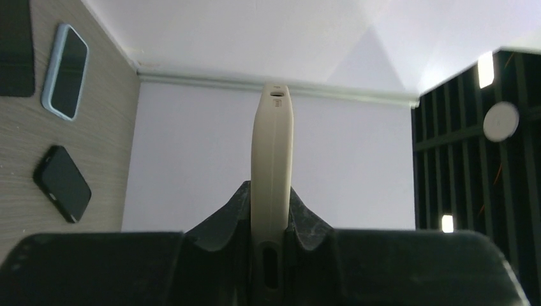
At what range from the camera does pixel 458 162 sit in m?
2.321

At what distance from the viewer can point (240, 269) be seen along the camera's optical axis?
0.075 metres

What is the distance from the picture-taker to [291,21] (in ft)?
2.004

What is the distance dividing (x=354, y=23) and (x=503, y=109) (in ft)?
5.972

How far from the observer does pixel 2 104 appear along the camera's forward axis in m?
0.355

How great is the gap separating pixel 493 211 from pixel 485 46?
1778mm

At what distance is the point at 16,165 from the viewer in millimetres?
383

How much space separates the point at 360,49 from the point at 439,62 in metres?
0.241

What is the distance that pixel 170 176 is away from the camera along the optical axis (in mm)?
841

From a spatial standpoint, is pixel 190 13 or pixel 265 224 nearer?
pixel 265 224

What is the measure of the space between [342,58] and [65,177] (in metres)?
0.696

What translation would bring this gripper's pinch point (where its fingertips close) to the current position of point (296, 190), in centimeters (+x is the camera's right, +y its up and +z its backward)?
(8.9, -10.0, -74.6)

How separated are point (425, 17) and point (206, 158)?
0.678 meters

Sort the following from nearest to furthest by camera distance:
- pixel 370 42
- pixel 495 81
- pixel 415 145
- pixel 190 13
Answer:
pixel 190 13
pixel 370 42
pixel 495 81
pixel 415 145

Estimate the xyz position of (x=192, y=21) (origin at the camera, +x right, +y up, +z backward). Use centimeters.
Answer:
(-17.6, 29.8, -61.6)

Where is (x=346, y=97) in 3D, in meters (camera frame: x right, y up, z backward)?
(0.265, 0.197, -0.967)

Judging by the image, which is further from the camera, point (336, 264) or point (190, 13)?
point (190, 13)

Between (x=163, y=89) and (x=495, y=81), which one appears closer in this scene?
(x=163, y=89)

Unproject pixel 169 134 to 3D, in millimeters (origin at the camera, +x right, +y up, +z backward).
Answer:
(-317, 61, -861)

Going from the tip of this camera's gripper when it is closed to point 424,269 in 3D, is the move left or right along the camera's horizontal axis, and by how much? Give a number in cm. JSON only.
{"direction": "right", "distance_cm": 2.1}

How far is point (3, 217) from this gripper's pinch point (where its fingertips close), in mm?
423

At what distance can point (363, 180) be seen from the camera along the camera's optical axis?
0.936 m

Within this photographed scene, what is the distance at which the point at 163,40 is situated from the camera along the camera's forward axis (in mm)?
692

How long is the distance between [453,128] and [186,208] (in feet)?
7.932

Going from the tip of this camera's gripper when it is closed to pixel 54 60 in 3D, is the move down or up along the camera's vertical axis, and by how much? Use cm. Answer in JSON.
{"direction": "up", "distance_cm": 16.8}

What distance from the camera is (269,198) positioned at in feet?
0.288

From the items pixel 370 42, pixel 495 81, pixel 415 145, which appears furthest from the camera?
pixel 415 145
